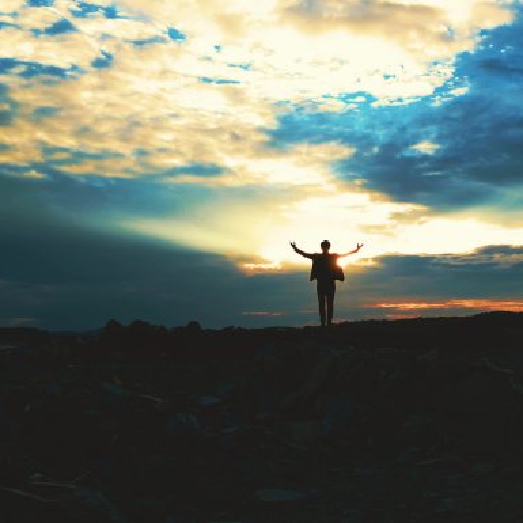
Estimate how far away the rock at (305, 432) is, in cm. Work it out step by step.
Endpoints: (290, 432), (320, 432)
True span: about 32.2 cm
Span in the image = 320 - 290 = 30 px
Focal length: about 680 px
Distance = focal length * true span / span in the image = 680 * 32.2 / 30 = 729.9 cm
